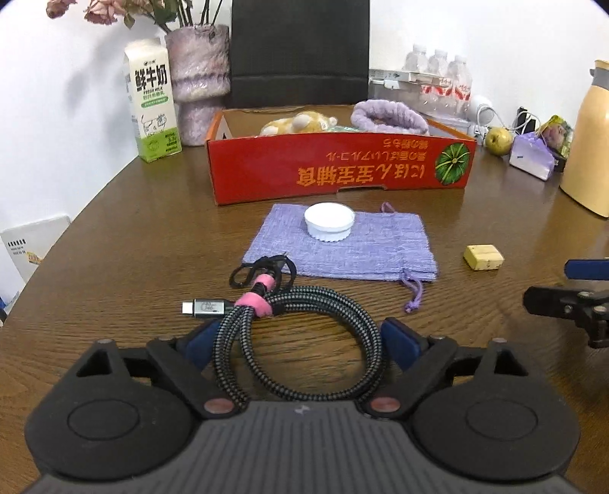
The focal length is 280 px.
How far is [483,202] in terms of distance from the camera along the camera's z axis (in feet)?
1.022

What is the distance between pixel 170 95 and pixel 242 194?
1.001 feet

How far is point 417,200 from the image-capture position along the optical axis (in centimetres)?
30.5

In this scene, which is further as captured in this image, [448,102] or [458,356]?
[448,102]

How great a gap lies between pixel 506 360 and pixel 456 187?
0.324 meters

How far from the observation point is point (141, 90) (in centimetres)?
36.6

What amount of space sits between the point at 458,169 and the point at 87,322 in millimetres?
429

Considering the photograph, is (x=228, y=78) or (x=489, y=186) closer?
(x=489, y=186)

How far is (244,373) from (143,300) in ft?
0.334

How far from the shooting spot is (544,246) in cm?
23.7

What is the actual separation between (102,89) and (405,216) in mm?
710

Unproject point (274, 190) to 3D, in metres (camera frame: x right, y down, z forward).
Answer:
(-0.030, -0.066, 0.291)

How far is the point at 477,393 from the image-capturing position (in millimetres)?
56

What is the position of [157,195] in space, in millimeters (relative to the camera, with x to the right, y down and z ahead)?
(-186, -75, 325)

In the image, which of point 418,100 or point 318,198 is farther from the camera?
point 418,100

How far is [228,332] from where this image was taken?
14.0 centimetres

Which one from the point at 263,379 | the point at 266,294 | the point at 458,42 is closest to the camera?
the point at 263,379

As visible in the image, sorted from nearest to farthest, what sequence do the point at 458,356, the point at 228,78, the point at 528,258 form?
the point at 458,356
the point at 528,258
the point at 228,78

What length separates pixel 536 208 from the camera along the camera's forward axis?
312 millimetres

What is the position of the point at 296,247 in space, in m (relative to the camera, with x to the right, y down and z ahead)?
(-0.005, -0.005, 0.224)

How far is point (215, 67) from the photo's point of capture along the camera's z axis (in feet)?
1.354

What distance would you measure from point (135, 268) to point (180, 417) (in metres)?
0.197

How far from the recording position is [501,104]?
0.599 metres
